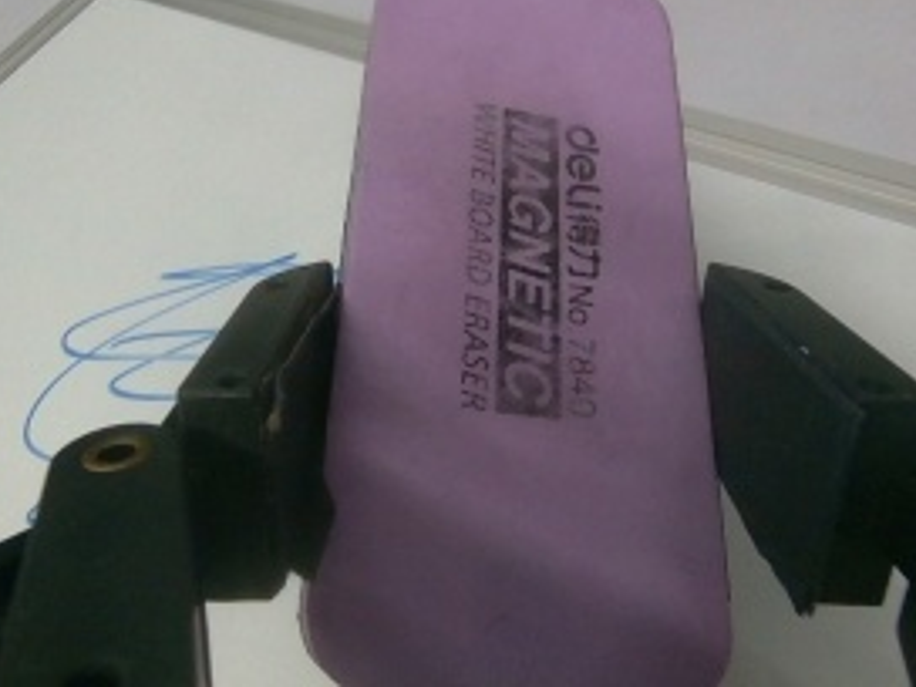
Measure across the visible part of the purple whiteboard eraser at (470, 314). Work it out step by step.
Physical span ~ 4.5 cm
Edges: (341, 314), (698, 314)
Span in the image = 698 - 341 = 357 px
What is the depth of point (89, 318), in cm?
23.2
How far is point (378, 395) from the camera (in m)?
0.085
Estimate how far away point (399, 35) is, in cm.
10.8
